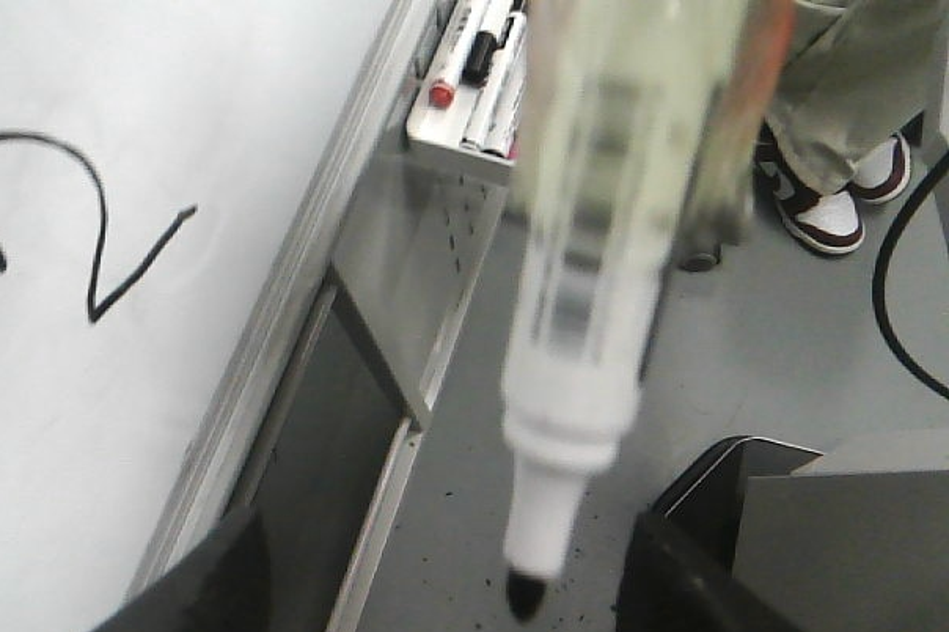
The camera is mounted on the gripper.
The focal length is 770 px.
the white marker seen at (451, 58) camera distance: 497 mm
fingertip-to-white marker seen at (451, 58) lateral offset: right: 9 mm
the white marker seen at (451, 58) vertical misalignment, end effector frame: up: 69 mm
